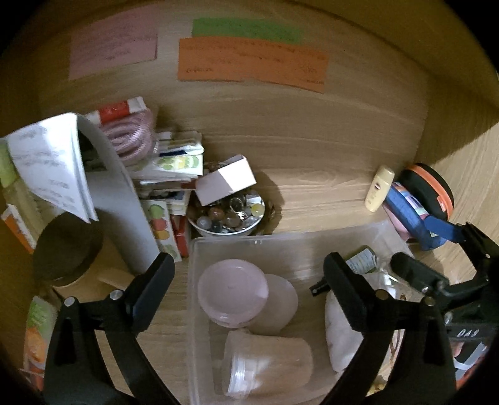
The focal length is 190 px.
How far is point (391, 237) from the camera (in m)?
0.205
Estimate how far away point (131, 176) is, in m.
0.151
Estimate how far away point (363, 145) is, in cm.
30.5
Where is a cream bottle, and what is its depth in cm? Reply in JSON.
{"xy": [379, 190], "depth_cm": 32.6}
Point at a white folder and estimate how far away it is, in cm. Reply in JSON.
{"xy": [122, 199], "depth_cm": 14.2}
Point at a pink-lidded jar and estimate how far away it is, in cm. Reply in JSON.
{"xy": [232, 294], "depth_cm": 14.0}
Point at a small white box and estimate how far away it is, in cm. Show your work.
Pixel: (226, 182)
Opposite edges: (195, 191), (250, 167)
Size in pixels = sqrt((250 - 195)**2 + (191 - 167)**2) = 60 px
Real size ~ 7.0 cm
Distance = focal length * real size / size in pixels = 190 * 7.0 / 60 = 22.2 cm
